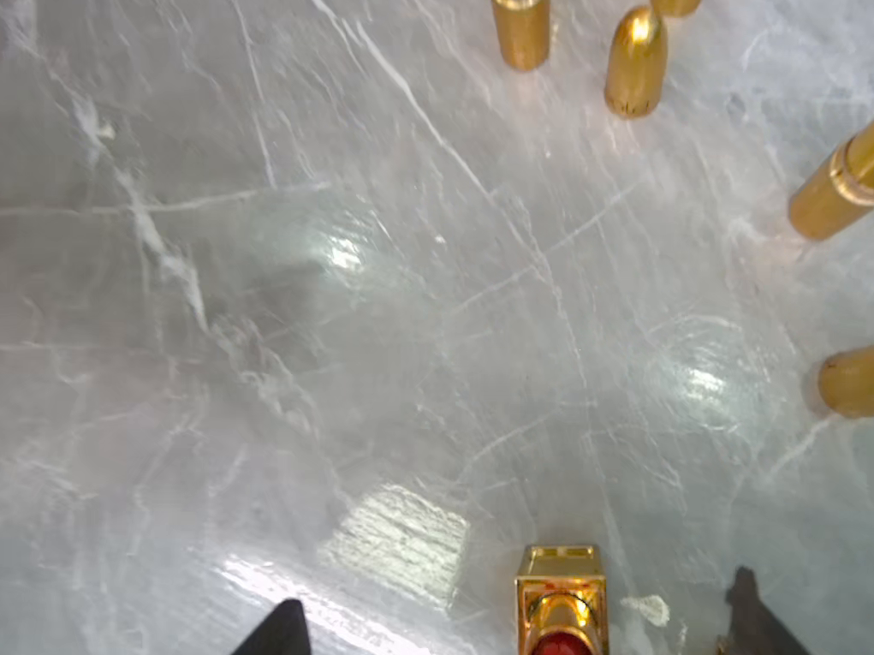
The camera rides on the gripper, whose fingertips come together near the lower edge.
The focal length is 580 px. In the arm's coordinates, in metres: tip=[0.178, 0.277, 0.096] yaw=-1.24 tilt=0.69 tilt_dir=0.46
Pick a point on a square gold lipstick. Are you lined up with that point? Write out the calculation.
Square gold lipstick: at (562, 636)
Going straight down, the gripper lands at: (550, 542)
Gap right in the picture ≈ 0.006 m
Gap up in the picture ≈ -0.008 m
Picture right, in the arm's axes = (cos(yaw), sin(yaw)) = (cos(-1.24), sin(-1.24)) = (0.325, -0.946)
Picture up, in the arm's axes = (-sin(yaw), cos(yaw)) = (0.946, 0.325)
Move = gap right × picture right + gap up × picture up = 0.006 × (0.325, -0.946) + (-0.008) × (0.946, 0.325) = (-0.006, -0.008) m
New position = tip + move = (0.178, 0.277) + (-0.006, -0.008) = (0.172, 0.269) m
Length of the move = √((-0.006)² + (-0.008)²) = 0.010 m
Lined up (within 0.02 m)? 0.010 < 0.02, so yes
